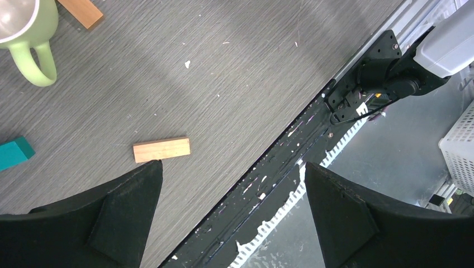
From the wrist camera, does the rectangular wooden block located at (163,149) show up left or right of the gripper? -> left
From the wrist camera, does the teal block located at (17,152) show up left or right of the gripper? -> left
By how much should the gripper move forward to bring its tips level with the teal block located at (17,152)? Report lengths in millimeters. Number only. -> 71
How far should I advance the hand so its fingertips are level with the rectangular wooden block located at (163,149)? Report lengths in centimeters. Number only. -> 12
